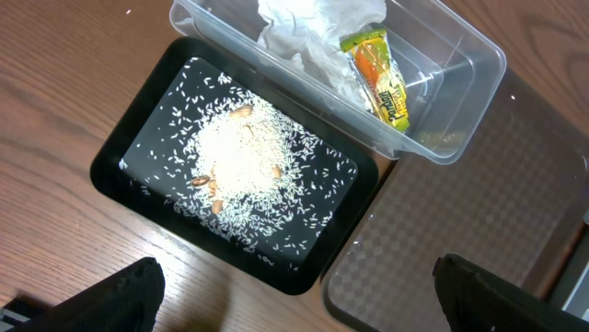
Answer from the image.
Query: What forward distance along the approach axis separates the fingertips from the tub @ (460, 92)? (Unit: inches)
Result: I'd say 11 in.
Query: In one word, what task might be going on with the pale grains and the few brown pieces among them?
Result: Sorting
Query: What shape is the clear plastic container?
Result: It is a rectangle with rounded corners.
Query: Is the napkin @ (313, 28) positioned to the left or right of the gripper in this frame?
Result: right
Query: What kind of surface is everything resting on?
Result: The things are on a brown surface with a wood grain.
